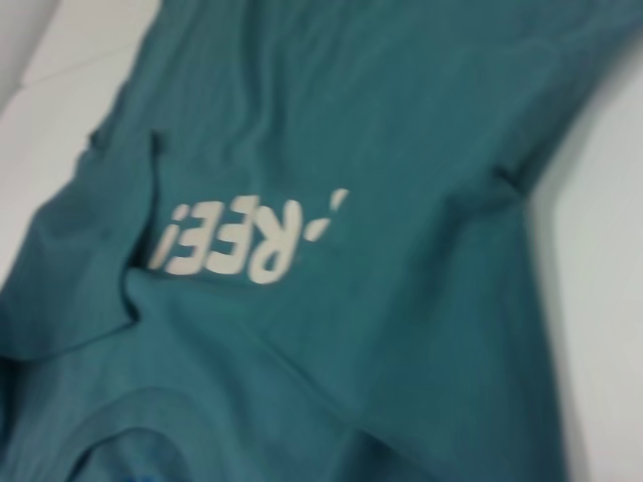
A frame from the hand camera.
Comparing pixel (x=457, y=188) with pixel (x=147, y=73), the nearer to the camera is pixel (x=457, y=188).
In this image, the depth of pixel (x=453, y=249) is roughly 26.8 cm.
The distance separating pixel (x=147, y=73) and pixel (x=151, y=425) is roughly 34.8 cm.
The camera's distance to pixel (x=520, y=318) comes out to 24.6 cm.
Between pixel (x=452, y=321) and pixel (x=183, y=320), the nearer to the camera turns out to be pixel (x=452, y=321).
The distance from the camera to pixel (x=151, y=425) is 35.4 cm.
